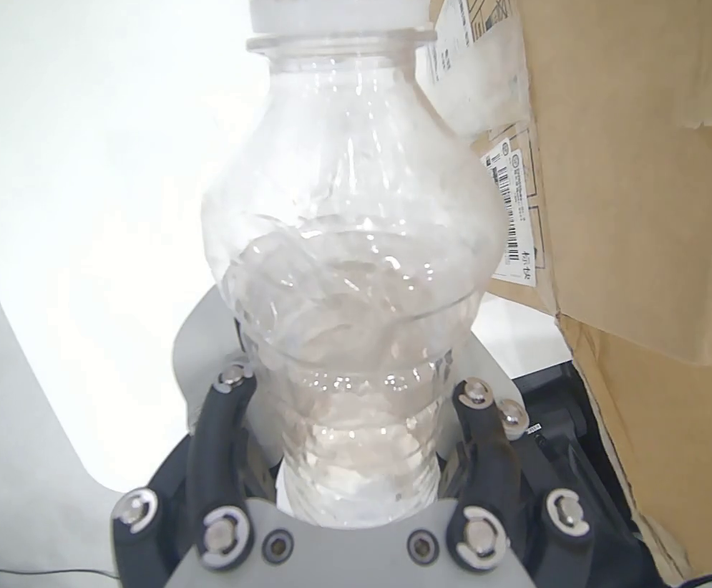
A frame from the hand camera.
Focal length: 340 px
nearer item, pixel (26, 491) vs the white table located at (53, 140):
The white table located at (53, 140)
nearer item, pixel (11, 494) vs pixel (179, 23):
Pixel (179, 23)
pixel (60, 18) z distance from camera:
28.8 centimeters
line length the white table located at (53, 140) to pixel (11, 494):
136.3 centimeters
Euclidean distance pixel (55, 363) to pixel (26, 491):
116.5 centimeters
viewer distance to pixel (228, 70):
30.1 centimeters
